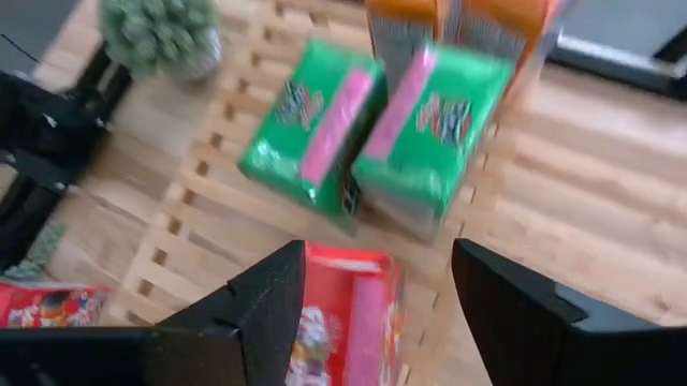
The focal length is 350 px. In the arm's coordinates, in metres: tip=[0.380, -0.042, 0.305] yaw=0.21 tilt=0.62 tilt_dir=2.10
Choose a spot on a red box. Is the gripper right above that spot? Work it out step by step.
Red box: at (342, 322)
Going straight down, the gripper lands at: (410, 263)
Offset right in the picture ~ -0.019 m
Offset up in the picture ~ -0.025 m
Picture right, in the arm's axes = (cos(yaw), sin(yaw)) = (cos(0.21), sin(0.21)) = (0.978, 0.208)
Picture up, in the arm's axes = (-sin(yaw), cos(yaw)) = (-0.208, 0.978)
Move = offset right * picture right + offset up * picture up = -0.019 * (0.978, 0.208) + (-0.025) * (-0.208, 0.978) = (-0.013, -0.028) m
Target = tip + move = (0.380, -0.042) + (-0.013, -0.028) = (0.367, -0.070) m
Distance to move = sqrt((-0.013)**2 + (-0.028)**2) = 0.031 m
Lined up (within 0.02 m)? 0.031 >= 0.02, so no
